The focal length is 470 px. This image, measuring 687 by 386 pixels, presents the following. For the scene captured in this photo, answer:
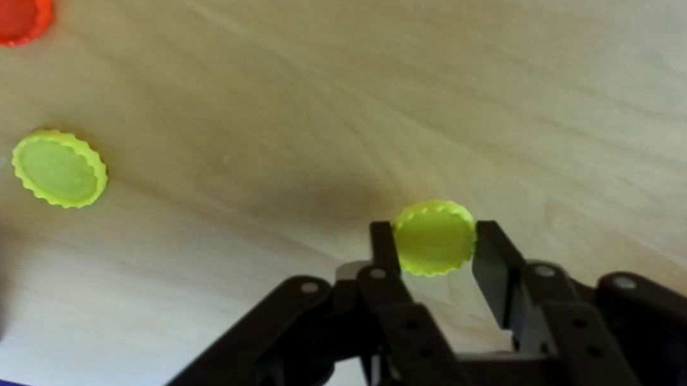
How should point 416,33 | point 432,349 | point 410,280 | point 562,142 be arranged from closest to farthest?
1. point 432,349
2. point 416,33
3. point 562,142
4. point 410,280

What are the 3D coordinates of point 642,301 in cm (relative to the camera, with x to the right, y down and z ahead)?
(7.1, 2.6, 11.0)

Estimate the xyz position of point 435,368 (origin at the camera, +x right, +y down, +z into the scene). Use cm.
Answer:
(1.7, 3.1, 8.3)

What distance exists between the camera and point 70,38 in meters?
0.154

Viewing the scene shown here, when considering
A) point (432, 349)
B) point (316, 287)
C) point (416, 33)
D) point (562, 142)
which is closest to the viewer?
point (432, 349)

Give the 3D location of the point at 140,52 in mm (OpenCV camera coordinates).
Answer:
(-67, -46, 155)

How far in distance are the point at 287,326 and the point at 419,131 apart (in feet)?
0.302

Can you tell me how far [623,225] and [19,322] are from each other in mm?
288

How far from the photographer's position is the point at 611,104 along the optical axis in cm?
15.9

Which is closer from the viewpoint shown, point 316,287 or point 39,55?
point 316,287

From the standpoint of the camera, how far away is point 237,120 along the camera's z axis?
0.168 metres

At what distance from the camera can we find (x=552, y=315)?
3.90 inches

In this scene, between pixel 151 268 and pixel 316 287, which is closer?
pixel 316 287

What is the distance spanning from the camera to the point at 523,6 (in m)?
0.141

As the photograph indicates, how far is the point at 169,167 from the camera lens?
0.594 feet

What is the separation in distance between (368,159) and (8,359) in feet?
0.773

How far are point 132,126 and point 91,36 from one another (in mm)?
33

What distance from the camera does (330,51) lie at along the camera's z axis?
152 millimetres

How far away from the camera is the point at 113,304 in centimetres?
22.9

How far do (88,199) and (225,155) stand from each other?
0.190 feet

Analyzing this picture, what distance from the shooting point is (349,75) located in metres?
0.157

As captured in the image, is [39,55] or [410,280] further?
[410,280]

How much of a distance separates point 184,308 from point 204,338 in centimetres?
2.3
